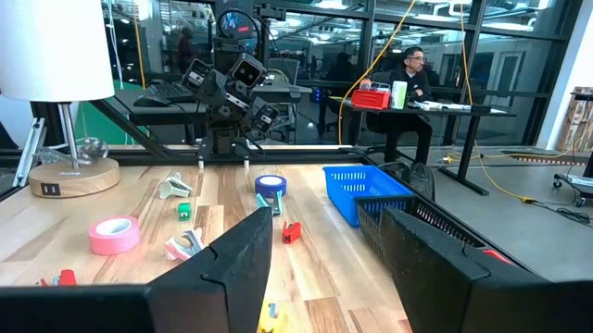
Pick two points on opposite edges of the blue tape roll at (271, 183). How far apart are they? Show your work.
Physical size ~ 6.1 cm
Opposite edges: (255, 186), (286, 186)
Size in the image = 286 - 255 = 31 px
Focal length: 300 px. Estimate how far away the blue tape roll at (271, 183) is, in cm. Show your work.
Distance = focal length * physical size / size in the image = 300 * 6.1 / 31 = 59.0 cm
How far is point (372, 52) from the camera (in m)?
3.638
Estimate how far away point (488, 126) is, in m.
4.587
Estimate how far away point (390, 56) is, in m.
3.188
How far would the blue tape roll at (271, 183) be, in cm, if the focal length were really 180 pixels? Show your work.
Distance = focal length * physical size / size in the image = 180 * 6.1 / 31 = 35.4 cm
